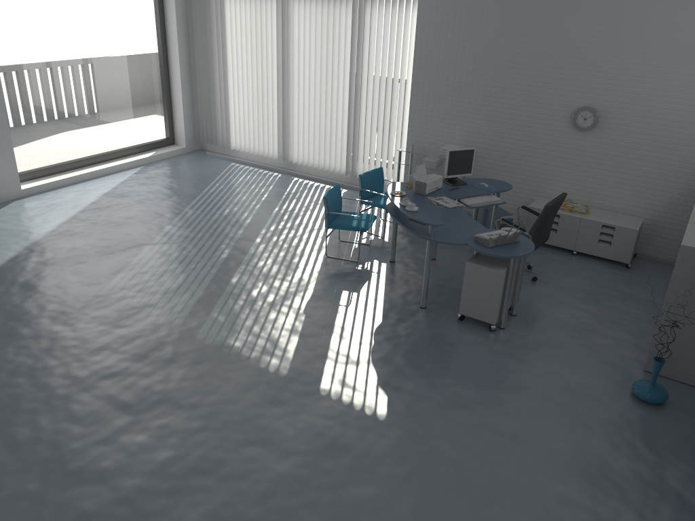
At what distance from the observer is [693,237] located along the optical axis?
15.3 feet

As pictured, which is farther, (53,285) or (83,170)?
(83,170)

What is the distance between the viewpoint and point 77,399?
4.39 metres

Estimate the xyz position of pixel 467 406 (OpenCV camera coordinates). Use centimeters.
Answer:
(89, 109, 449)

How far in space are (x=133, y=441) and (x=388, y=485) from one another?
5.64 feet

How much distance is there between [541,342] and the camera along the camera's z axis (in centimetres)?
535

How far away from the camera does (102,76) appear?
9123 millimetres

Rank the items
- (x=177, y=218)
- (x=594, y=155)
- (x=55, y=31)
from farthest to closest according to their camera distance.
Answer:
(x=55, y=31) → (x=177, y=218) → (x=594, y=155)

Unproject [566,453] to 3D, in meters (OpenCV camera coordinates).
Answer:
(1.48, 1.31, 4.08)

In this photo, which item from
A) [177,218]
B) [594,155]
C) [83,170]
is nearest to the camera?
[594,155]

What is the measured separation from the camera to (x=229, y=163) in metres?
10.0

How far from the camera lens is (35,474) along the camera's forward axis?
3.73m

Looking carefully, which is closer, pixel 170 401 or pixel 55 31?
pixel 170 401

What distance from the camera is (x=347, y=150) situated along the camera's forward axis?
8947mm

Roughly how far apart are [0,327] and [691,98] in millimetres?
7118

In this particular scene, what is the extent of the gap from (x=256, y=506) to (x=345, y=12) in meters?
6.86

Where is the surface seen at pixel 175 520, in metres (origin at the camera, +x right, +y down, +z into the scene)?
(-0.99, 1.49, 3.45)

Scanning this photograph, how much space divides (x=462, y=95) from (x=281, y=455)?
5.38 metres

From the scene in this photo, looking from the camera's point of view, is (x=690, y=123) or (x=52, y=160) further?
(x=52, y=160)

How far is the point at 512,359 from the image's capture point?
5078mm

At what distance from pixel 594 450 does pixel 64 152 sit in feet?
26.6

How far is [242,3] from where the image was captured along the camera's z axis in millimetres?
9121

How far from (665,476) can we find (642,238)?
385 centimetres
